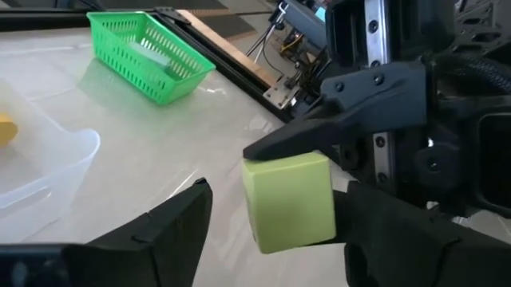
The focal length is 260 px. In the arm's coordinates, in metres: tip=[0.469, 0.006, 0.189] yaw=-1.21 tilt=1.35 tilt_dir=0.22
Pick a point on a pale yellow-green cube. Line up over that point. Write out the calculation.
Pale yellow-green cube: at (289, 202)
Going straight down, the gripper lands at: (281, 190)
Gap right in the picture: about -0.001 m
Gap up in the picture: about -0.011 m
Picture right, in the arm's axes = (cos(yaw), sin(yaw)) = (cos(-1.21), sin(-1.21)) = (0.353, -0.936)
Picture up, in the arm's axes = (-sin(yaw), cos(yaw)) = (0.936, 0.353)
Move = gap right * picture right + gap up * picture up = -0.001 * (0.353, -0.936) + (-0.011) * (0.936, 0.353) = (-0.011, -0.003) m
Goal = tip + move = (0.469, 0.006) + (-0.011, -0.003) = (0.458, 0.003) m
Length of the move = sqrt((-0.011)^2 + (-0.003)^2) = 0.011 m
Already lined up (within 0.02 m)? 0.011 < 0.02, so yes
